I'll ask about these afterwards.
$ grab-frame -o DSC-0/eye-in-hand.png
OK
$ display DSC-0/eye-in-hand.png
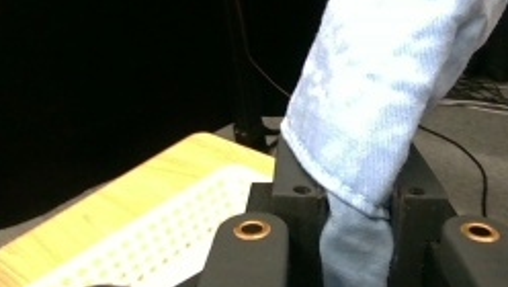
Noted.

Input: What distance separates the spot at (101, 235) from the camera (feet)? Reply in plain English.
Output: Roughly 1.9 feet from the viewpoint.
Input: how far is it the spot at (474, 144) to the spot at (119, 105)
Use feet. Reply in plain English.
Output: Roughly 4.3 feet in a straight line.
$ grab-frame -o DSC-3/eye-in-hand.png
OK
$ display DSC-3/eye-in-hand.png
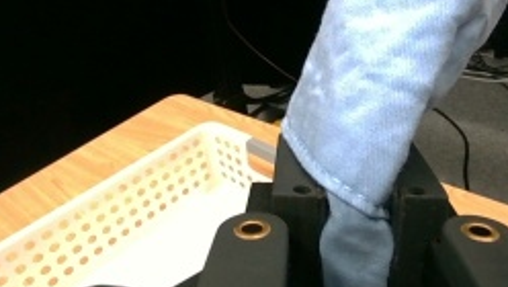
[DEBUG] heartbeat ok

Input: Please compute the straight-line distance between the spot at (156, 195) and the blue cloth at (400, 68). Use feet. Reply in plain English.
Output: Around 1.4 feet.
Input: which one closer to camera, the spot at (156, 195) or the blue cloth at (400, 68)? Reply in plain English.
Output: The blue cloth at (400, 68) is closer to the camera.
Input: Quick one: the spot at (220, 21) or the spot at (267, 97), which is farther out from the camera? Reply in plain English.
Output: I think the spot at (267, 97).
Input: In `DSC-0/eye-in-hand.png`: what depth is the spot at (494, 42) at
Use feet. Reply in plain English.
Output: About 6.2 feet from the camera.
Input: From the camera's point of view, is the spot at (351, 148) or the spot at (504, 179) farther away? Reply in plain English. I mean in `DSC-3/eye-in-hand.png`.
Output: The spot at (504, 179) sits farther back.
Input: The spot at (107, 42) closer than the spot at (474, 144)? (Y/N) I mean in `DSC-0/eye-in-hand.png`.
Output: Y.
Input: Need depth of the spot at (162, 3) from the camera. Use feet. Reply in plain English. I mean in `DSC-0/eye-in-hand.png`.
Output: Roughly 4.9 feet.
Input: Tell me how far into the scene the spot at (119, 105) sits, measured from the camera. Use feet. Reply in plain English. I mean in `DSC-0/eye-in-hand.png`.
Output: I'd say 5.0 feet.
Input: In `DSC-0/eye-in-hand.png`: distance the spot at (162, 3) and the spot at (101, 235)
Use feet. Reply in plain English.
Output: Roughly 3.5 feet.
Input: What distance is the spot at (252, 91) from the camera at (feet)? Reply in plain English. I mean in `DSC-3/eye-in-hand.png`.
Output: I'd estimate 6.1 feet.
